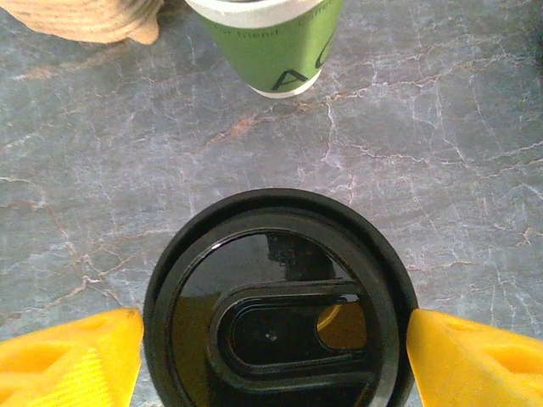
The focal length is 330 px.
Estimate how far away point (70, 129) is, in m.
0.24
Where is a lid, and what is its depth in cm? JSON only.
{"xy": [282, 301], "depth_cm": 9.3}
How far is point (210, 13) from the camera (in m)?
0.13
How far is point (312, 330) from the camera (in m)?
0.09
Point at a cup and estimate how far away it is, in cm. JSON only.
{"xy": [274, 41], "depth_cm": 14.6}
